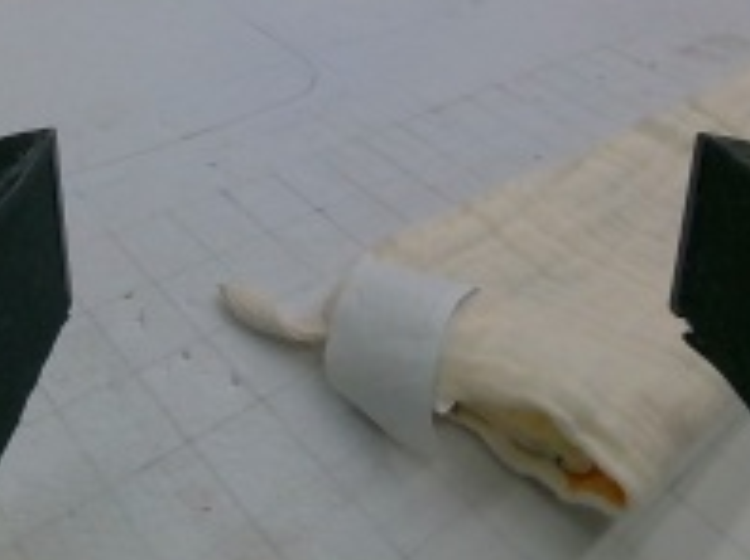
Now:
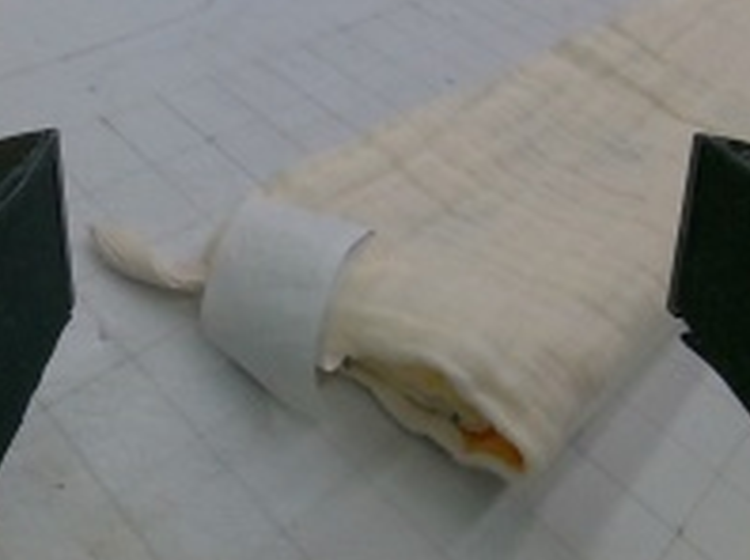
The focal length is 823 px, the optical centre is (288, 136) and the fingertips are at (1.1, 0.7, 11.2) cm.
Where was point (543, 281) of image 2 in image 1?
[636, 337]
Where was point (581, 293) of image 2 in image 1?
[672, 348]
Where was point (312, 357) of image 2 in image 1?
[428, 399]
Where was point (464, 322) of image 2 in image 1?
[565, 371]
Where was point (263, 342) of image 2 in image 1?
[382, 386]
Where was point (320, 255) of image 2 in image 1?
[430, 308]
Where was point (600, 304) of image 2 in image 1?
[690, 359]
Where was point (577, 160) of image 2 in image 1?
[663, 229]
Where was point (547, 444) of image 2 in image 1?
[647, 483]
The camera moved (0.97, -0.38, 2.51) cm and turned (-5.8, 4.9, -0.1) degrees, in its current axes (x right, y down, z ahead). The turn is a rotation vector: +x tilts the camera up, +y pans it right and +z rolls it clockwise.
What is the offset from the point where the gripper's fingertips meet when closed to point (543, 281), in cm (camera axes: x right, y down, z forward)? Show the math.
Match in image 1: (636, 337)
Lens distortion: small
Corrected for the turn = (636, 337) rotated by (5.8, -4.9, 0.1) degrees = (550, 246)
Parallax in y = 246 - 281 = -35 px
Pixels from centre = 246 - 136 = 110 px
Depth = (focal length × move down - pixels from centre × move ahead) / parallax = (823 × (-0.38) - 110 × 2.51) / (-35) = (-312.74 - 276.1) / (-35) = -588.84 / (-35) = 16.8 cm
Right of the camera = (x - centre x) × depth / focal length = (543 - 288) × 16.8 / 823 = 5.2 cm
Down from the camera = (y - centre y) × depth / focal length = (281 - 136) × 16.8 / 823 = 3.0 cm
From the fingertips = (right, down, depth) - fingertips = (5.2, 3.0, 16.8) - (1.1, 0.7, 11.2) = (4.1, 2.3, 5.6) cm
Between the fingers? no
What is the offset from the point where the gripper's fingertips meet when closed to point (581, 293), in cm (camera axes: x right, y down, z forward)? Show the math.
Match in image 1: (672, 348)
Lens distortion: small
Corrected for the turn = (672, 348) rotated by (5.8, -4.9, 0.1) degrees = (582, 256)
Parallax in y = 256 - 293 = -37 px
Pixels from centre = 256 - 136 = 120 px
Depth = (focal length × move down - pixels from centre × move ahead) / parallax = (823 × (-0.38) - 120 × 2.51) / (-37) = (-312.74 - 301.2) / (-37) = -613.94 / (-37) = 16.6 cm
Right of the camera = (x - centre x) × depth / focal length = (581 - 288) × 16.6 / 823 = 5.9 cm
Down from the camera = (y - centre y) × depth / focal length = (293 - 136) × 16.6 / 823 = 3.2 cm
From the fingertips = (right, down, depth) - fingertips = (5.9, 3.2, 16.6) - (1.1, 0.7, 11.2) = (4.8, 2.5, 5.4) cm
Between the fingers? no
